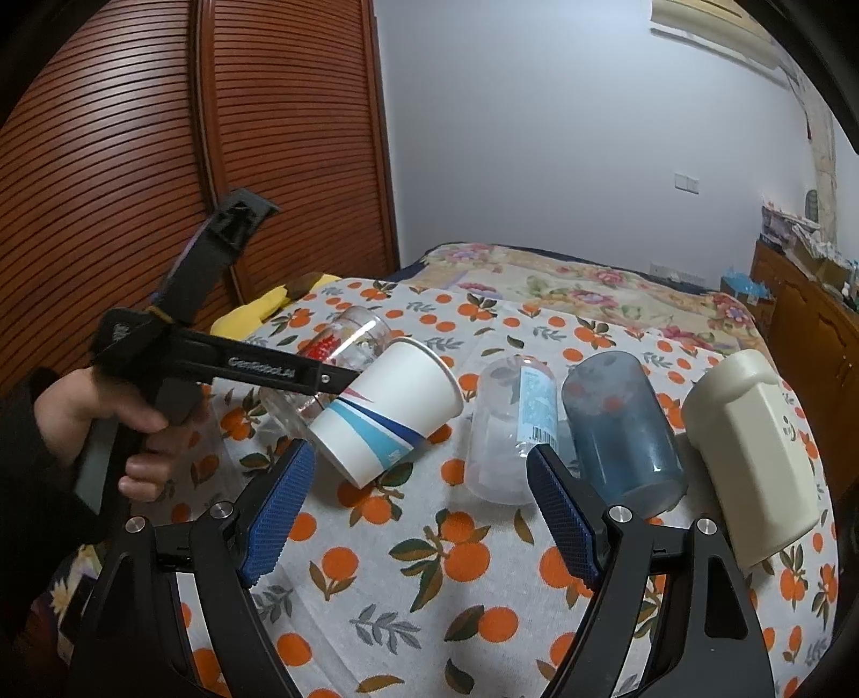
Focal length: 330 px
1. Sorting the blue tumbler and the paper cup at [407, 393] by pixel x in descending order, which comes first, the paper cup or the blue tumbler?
the blue tumbler
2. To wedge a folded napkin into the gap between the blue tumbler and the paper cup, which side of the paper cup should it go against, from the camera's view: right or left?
right
